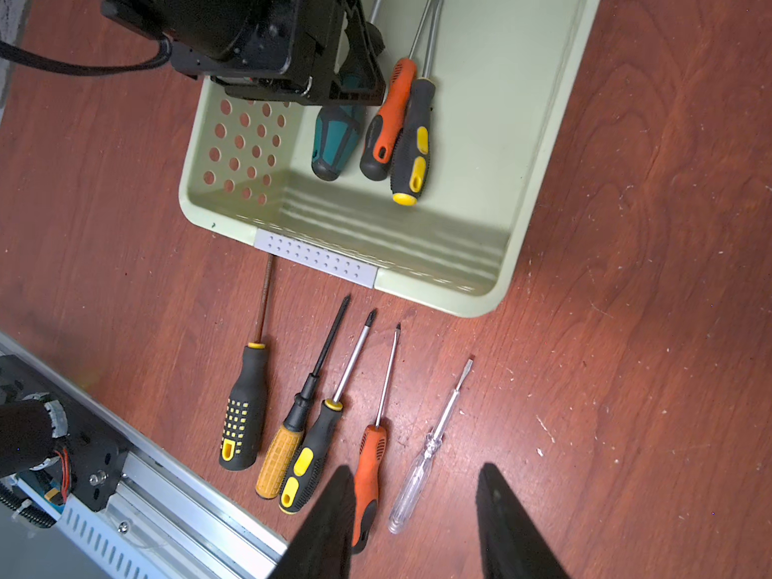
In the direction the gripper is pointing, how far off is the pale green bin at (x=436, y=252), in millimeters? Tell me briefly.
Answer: 174 millimeters.
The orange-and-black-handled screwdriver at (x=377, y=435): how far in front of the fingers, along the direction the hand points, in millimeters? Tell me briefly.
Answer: Looks like 116 millimeters.
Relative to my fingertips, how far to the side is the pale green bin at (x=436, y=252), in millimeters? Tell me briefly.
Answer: Something like 7 millimeters right.
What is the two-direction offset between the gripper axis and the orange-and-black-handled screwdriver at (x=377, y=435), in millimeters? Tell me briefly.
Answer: Go 36 millimeters left and 108 millimeters down.
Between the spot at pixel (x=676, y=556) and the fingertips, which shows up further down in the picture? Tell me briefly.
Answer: The spot at pixel (x=676, y=556) is further down in the picture.
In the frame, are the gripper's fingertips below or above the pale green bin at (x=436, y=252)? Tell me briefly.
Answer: The gripper's fingertips appear below the pale green bin at (x=436, y=252) in the frame.
